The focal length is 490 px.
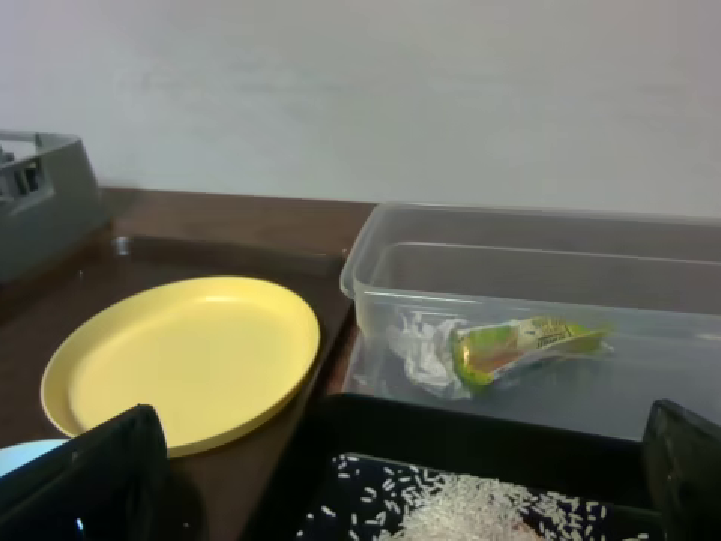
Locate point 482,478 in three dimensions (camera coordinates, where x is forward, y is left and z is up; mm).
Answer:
(268, -69, -116)

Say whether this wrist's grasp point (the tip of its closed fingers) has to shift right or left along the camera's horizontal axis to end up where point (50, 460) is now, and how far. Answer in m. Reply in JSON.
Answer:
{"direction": "left", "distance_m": 0.053}

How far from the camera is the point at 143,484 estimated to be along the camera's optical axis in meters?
0.095

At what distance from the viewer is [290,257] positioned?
0.494 metres

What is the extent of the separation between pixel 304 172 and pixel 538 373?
410 millimetres

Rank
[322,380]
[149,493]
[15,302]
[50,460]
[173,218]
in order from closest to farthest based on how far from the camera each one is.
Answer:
[50,460] < [149,493] < [322,380] < [15,302] < [173,218]

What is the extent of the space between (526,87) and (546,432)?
1.287 ft

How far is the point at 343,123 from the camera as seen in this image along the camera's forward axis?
0.579m

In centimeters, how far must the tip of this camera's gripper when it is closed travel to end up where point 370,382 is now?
24.2

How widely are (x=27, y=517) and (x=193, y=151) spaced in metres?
0.629

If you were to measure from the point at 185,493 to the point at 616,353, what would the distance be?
0.291 metres

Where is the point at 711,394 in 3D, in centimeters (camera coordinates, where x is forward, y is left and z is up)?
(31.4, -23.9, -8.5)

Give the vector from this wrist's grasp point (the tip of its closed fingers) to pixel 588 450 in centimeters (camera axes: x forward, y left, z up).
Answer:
(14.8, -11.1, -5.8)

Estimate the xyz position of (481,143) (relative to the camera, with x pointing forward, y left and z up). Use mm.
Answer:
(551, -139, 146)

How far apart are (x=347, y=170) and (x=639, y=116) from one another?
1.091 ft

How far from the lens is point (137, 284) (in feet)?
1.536

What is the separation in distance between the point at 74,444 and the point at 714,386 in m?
0.377

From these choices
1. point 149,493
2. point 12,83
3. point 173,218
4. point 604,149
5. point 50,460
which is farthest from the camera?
point 12,83

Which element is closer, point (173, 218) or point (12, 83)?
point (173, 218)

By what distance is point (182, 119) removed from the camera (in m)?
0.626

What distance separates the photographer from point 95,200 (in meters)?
0.589

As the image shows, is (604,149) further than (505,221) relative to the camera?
Yes

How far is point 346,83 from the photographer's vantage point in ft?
1.818

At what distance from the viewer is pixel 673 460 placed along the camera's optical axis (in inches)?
3.11

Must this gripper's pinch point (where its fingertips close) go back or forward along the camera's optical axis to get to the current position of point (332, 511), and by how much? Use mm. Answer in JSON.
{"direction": "forward", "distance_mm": 163}

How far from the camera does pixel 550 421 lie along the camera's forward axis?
0.302m

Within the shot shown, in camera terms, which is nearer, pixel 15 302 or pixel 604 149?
pixel 15 302
